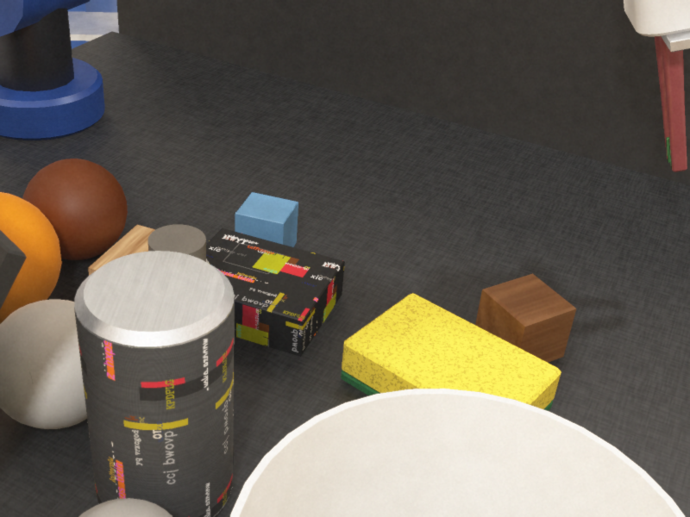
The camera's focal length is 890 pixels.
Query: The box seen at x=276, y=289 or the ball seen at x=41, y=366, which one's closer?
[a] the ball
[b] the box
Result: a
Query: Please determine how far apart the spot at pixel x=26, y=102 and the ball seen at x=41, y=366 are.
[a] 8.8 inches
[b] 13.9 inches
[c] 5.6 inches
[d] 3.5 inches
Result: b
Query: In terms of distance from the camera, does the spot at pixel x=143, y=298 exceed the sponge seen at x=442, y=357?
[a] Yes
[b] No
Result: b
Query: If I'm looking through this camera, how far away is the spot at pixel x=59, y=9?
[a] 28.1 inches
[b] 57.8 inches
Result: a
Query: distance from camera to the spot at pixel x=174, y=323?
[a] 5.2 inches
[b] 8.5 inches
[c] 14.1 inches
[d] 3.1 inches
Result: c
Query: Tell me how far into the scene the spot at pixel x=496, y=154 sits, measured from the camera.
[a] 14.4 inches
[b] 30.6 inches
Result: b
